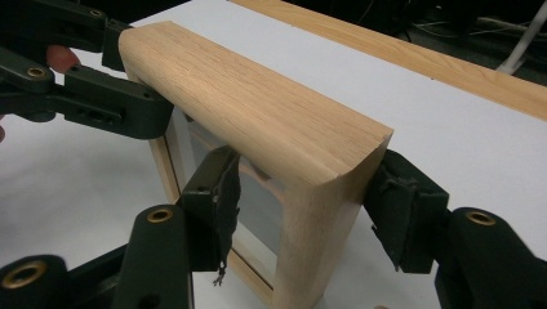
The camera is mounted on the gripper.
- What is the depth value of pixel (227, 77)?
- 92 millimetres.
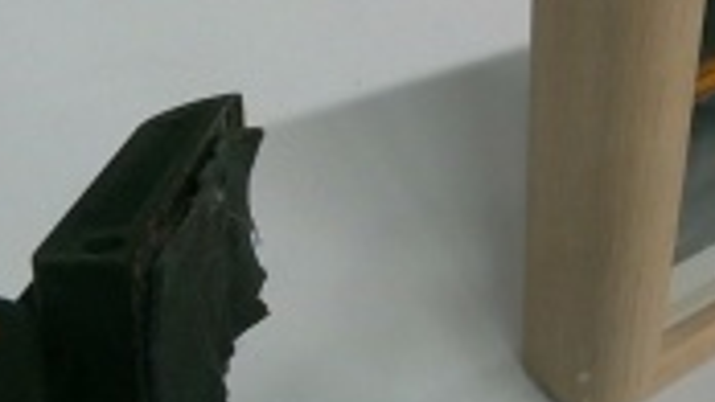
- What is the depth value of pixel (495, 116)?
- 271 millimetres.
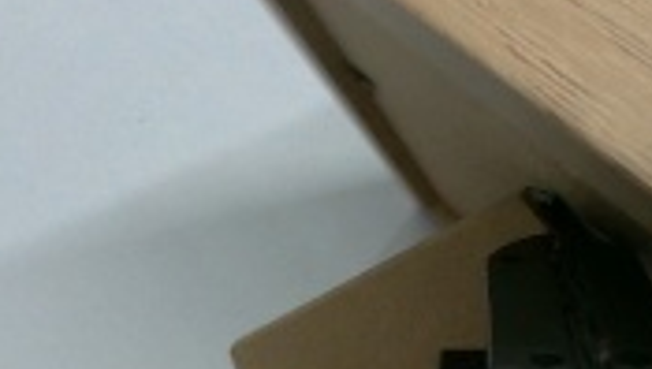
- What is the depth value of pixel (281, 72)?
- 247 millimetres.
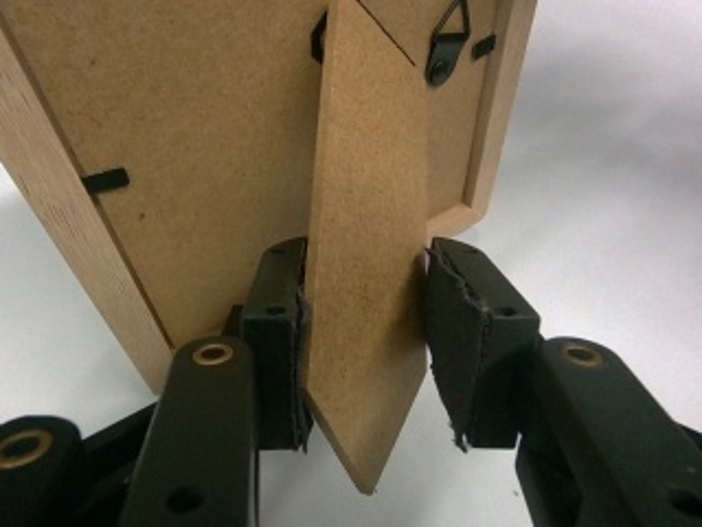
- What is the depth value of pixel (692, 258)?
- 179 millimetres.
